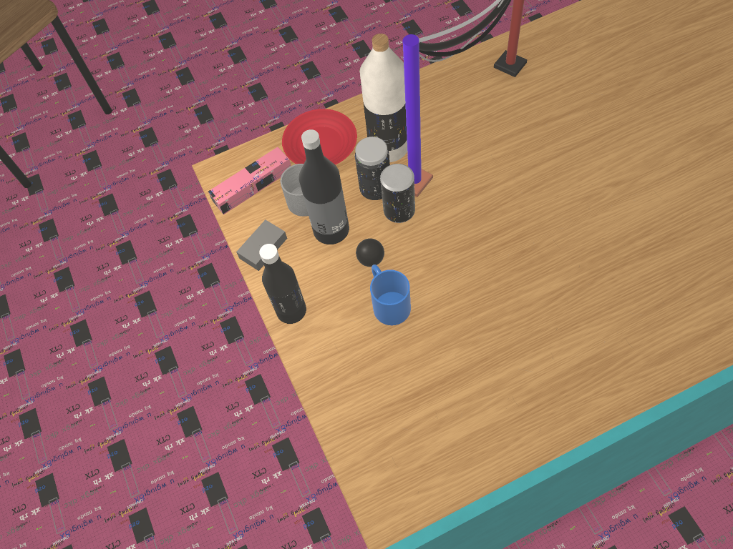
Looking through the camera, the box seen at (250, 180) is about 1.53 m away.
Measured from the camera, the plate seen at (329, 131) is 1.62 m away.
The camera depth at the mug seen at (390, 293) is 1.42 m.
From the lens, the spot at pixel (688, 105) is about 1.58 m away.
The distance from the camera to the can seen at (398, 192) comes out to 1.40 m.
